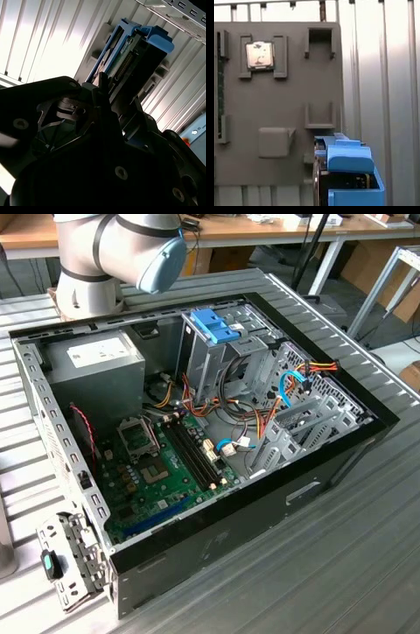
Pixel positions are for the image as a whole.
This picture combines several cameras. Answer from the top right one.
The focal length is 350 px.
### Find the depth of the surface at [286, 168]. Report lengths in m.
About 0.463m

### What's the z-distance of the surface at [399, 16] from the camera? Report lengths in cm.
About 47.6cm

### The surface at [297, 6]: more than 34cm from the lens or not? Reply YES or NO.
YES

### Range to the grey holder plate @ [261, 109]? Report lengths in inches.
About 18.2in

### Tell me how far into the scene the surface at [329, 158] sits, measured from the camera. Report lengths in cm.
About 11.9cm

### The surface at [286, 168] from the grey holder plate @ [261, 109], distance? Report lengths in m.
About 0.087m

